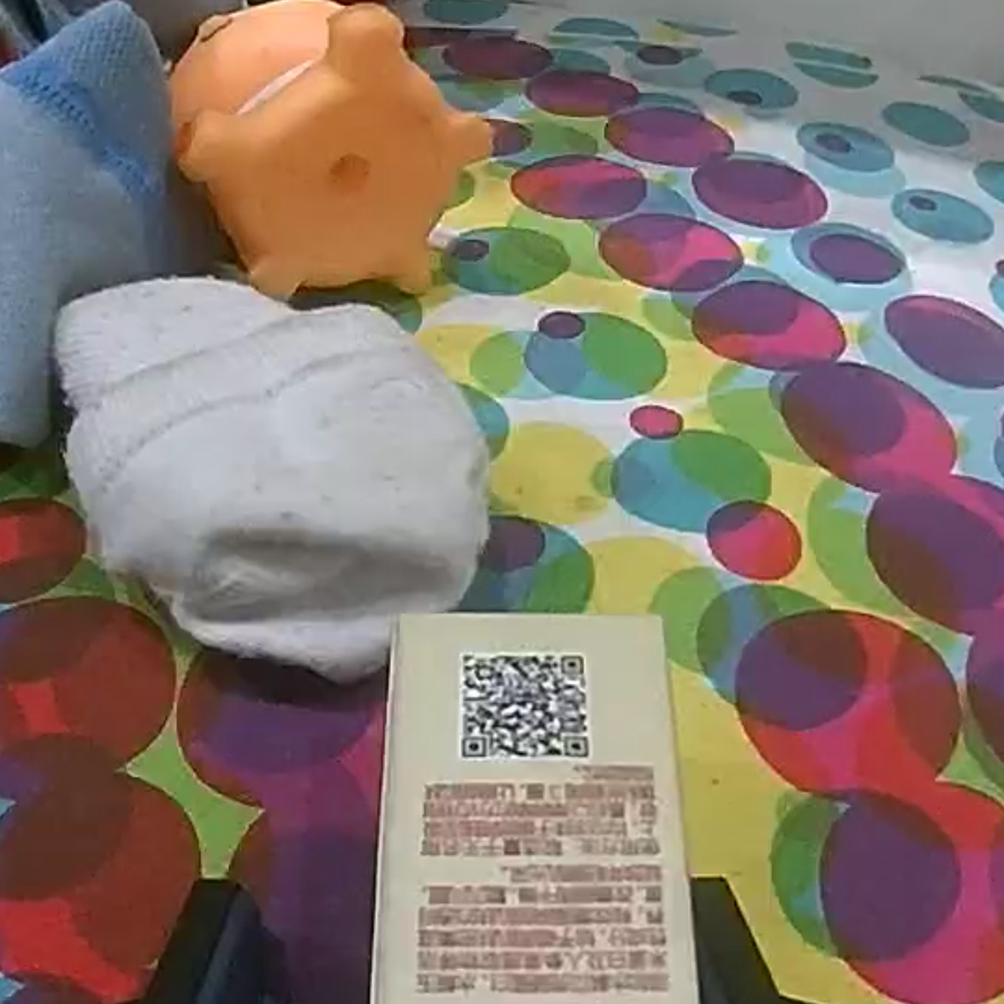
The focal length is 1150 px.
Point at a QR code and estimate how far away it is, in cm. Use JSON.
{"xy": [515, 701], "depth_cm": 11.5}
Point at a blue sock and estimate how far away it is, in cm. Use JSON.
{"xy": [41, 190], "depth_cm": 15.4}
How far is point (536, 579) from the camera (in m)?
0.16
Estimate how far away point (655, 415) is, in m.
0.18
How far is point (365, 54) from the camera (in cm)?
16.5
